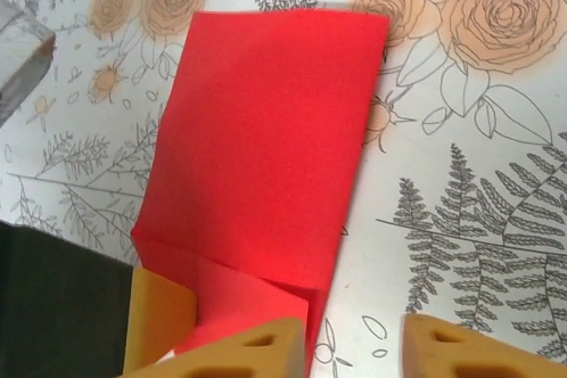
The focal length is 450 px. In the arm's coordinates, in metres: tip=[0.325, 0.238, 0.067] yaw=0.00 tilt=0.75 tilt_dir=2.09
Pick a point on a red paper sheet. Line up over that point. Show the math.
Red paper sheet: pixel (247, 204)
Where the gripper would land: (423, 311)
Gap right in the picture ≈ -0.066 m
Gap up in the picture ≈ 0.037 m
Picture right, in the arm's axes = (cos(yaw), sin(yaw)) = (cos(0.00), sin(0.00)) = (1.000, 0.000)
Picture up, in the arm's axes = (-sin(yaw), cos(yaw)) = (0.000, 1.000)
Move = gap right · picture right + gap up · picture up = -0.066 · (1.000, 0.000) + 0.037 · (0.000, 1.000) = (-0.066, 0.037) m
Goal = tip + move = (0.325, 0.238) + (-0.066, 0.037) = (0.259, 0.275) m
Distance to move = √((-0.066)² + 0.037²) = 0.076 m
Lined up before the move (within 0.02 m)? 0.076 ≥ 0.02, so no
